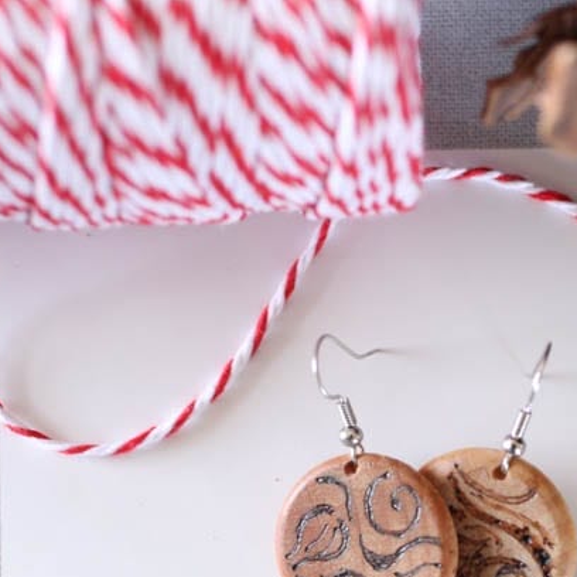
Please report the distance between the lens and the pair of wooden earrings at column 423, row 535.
22.2 centimetres
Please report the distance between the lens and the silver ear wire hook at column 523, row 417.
22.9 centimetres
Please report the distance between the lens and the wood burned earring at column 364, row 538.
22.4 centimetres
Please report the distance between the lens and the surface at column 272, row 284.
23.4 centimetres
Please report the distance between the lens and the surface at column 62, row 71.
19.1 centimetres
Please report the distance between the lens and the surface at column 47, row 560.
23.5 centimetres
